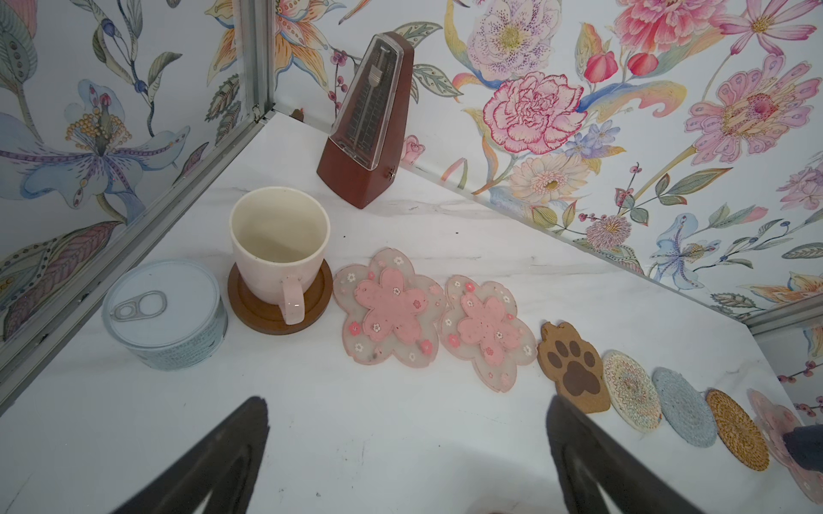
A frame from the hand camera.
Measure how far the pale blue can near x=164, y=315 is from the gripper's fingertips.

235 mm

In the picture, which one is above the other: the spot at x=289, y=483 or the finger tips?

the finger tips

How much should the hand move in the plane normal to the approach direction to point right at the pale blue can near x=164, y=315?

left 191 mm, down 59 mm

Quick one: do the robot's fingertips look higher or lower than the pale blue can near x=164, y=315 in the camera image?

lower

